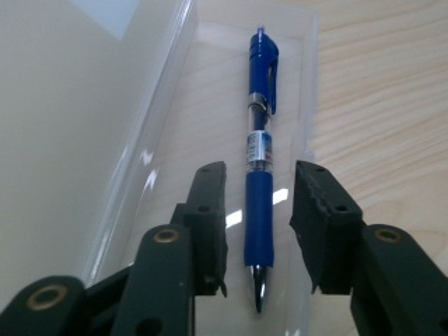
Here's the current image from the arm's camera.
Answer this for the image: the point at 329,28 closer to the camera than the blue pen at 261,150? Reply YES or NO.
NO

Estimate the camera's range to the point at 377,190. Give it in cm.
~14.3 centimeters

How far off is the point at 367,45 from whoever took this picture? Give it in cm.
~19.0 centimeters

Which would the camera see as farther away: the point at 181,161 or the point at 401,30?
The point at 401,30

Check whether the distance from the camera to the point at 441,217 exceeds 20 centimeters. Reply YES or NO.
NO

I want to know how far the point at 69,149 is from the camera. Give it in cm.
~14.0 centimeters

